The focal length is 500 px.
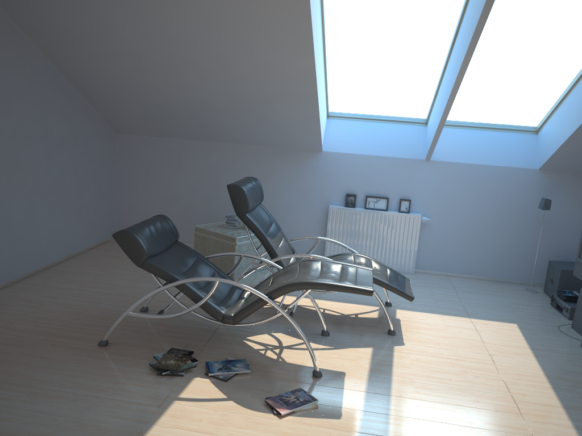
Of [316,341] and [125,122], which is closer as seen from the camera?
[316,341]

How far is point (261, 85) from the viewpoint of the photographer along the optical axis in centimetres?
531

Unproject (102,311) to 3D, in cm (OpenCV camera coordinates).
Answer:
(-174, 87, 466)

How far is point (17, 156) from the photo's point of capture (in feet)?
16.7

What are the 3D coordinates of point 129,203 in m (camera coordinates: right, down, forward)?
(-2.30, -0.21, 7.19)

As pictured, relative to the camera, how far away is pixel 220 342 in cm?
422

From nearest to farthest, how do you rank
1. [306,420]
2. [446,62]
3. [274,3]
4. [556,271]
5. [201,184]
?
[306,420] → [274,3] → [446,62] → [556,271] → [201,184]

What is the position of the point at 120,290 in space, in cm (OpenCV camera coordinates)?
(-177, 75, 525)

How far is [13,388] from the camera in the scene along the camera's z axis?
10.9 ft

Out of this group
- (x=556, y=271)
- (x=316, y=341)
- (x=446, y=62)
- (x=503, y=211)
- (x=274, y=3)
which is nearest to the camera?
(x=274, y=3)

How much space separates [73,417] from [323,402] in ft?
5.20

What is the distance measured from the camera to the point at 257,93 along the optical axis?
5.47 metres

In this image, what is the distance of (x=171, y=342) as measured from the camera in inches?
164

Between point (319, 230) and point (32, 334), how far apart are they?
149 inches

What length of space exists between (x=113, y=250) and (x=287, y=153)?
8.71 feet

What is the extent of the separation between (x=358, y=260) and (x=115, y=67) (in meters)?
3.27

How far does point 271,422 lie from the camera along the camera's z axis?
3166mm

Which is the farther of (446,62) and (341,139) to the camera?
(341,139)

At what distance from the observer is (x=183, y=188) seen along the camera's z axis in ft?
23.1

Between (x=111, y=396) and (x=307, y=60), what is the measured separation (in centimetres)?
332

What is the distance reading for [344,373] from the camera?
152 inches

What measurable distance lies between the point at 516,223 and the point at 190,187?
4352mm

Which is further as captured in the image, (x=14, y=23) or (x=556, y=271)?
(x=556, y=271)
